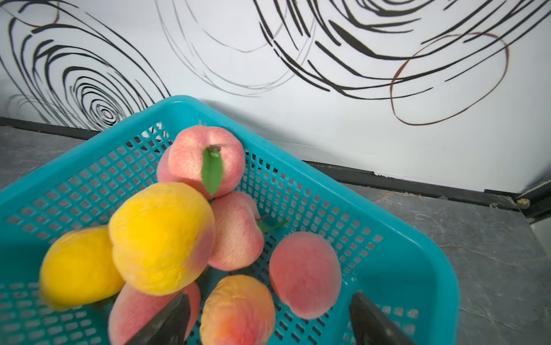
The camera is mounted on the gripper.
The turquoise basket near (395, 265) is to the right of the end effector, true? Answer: Yes.
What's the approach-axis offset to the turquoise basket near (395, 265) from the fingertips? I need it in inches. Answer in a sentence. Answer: To be level with the turquoise basket near (395, 265), the gripper must still advance 2.4 inches.
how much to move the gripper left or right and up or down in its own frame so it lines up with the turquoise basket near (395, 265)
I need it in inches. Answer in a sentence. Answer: To line the gripper up with the turquoise basket near (395, 265) in its own frame, it should move 4.5 inches to the right and 2.5 inches down.
